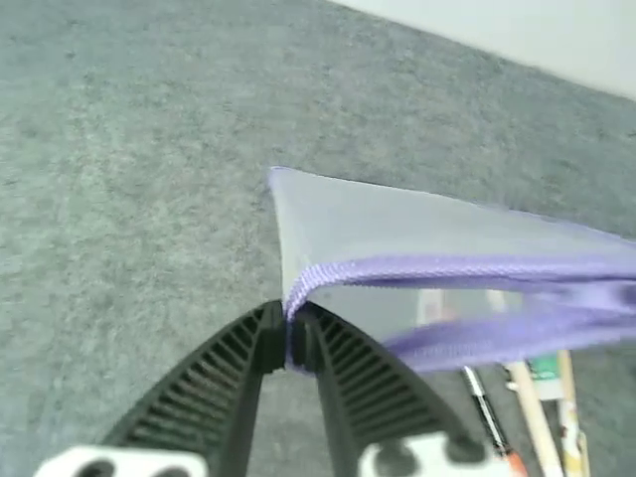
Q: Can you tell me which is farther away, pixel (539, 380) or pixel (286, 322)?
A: Pixel (539, 380).
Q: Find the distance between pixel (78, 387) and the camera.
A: 9.2 in.
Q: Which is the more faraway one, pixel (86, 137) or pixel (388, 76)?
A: Pixel (388, 76).
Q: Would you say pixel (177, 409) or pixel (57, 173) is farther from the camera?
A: Pixel (57, 173).
